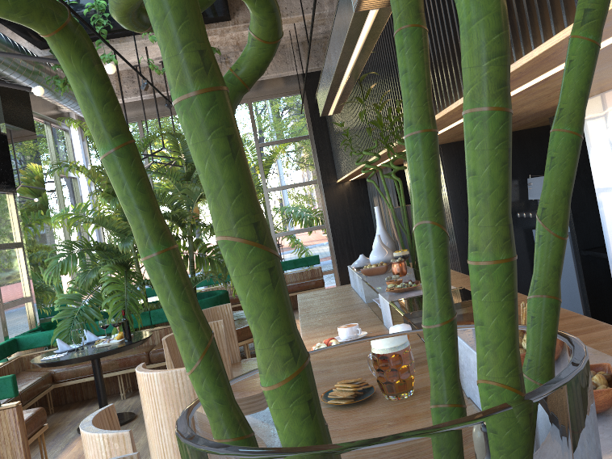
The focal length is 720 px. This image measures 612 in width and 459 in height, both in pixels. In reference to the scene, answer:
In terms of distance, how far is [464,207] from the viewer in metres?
6.52

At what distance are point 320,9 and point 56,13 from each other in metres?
8.58

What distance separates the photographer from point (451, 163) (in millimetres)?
6507

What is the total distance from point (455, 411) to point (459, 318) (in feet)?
6.77

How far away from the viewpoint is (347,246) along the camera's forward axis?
41.5ft

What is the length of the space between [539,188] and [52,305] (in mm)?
6043

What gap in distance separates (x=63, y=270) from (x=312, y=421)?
8.74 meters

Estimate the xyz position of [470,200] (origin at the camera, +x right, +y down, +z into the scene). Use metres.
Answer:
(0.06, -0.01, 0.27)

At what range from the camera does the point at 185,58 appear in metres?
0.27

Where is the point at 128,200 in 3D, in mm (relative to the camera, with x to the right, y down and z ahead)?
(-90, -15, 375)

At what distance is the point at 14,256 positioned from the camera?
8.53 meters

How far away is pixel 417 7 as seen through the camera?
425 millimetres

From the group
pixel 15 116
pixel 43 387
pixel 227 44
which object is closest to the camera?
pixel 43 387

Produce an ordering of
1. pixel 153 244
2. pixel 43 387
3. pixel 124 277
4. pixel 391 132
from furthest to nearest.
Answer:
1. pixel 124 277
2. pixel 43 387
3. pixel 391 132
4. pixel 153 244

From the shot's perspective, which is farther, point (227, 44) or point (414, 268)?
point (227, 44)

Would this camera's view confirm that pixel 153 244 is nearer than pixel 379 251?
Yes

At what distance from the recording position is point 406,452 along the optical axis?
26cm

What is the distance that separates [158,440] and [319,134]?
9.89 meters

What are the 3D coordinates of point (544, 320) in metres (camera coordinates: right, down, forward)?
(0.12, 0.05, 0.36)

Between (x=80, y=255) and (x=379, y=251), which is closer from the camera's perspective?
(x=379, y=251)

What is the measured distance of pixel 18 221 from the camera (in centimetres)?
852

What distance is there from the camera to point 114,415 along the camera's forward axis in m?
2.58

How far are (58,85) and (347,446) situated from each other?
8188mm
